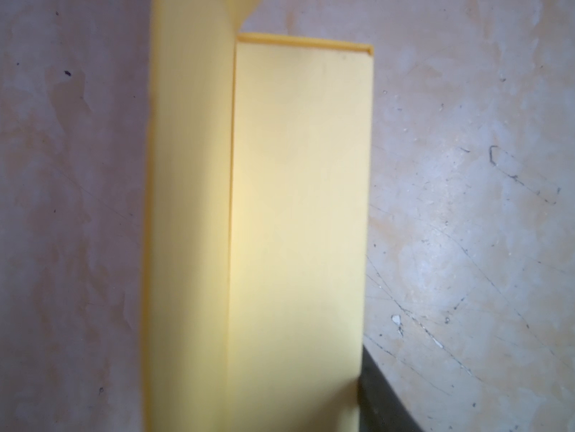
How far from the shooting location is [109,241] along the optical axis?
17.9cm

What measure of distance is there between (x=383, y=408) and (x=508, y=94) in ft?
0.681

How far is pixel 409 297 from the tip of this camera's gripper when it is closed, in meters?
0.115

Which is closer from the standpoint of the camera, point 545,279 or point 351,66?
point 351,66

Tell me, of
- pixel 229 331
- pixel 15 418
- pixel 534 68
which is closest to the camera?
pixel 229 331

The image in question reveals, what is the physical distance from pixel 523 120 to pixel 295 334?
0.211 meters

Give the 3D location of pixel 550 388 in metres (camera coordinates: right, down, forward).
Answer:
(0.185, 0.113, 0.169)

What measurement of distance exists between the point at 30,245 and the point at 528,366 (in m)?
0.367

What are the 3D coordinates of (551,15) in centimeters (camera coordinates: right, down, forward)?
(18.3, -13.0, 16.3)

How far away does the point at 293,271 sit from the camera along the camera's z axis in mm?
67

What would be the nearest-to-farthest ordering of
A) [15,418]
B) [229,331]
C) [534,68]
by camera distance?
1. [229,331]
2. [534,68]
3. [15,418]

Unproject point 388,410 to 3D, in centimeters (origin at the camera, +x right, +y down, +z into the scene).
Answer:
(2.6, 4.6, 6.2)

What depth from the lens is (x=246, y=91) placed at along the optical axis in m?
0.065

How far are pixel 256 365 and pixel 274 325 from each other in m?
0.012

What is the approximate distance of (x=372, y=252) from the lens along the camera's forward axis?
0.563 feet

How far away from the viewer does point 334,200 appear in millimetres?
68

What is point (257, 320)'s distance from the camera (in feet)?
0.220

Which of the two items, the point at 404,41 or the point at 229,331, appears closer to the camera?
the point at 229,331

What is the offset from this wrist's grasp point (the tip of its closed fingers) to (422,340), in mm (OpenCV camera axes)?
(95, 32, 77)

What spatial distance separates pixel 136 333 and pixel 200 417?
153 mm

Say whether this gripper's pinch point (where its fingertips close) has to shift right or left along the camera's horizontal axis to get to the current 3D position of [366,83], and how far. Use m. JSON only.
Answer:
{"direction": "right", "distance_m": 0.021}

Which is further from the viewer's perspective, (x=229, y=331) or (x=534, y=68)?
(x=534, y=68)

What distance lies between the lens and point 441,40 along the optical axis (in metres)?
0.166

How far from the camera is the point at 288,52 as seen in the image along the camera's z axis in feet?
0.216

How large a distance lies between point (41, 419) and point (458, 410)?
303 millimetres

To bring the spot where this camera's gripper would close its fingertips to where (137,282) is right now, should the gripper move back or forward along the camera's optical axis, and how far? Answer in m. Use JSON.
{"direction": "forward", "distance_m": 0.084}

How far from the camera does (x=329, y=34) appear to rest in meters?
0.169
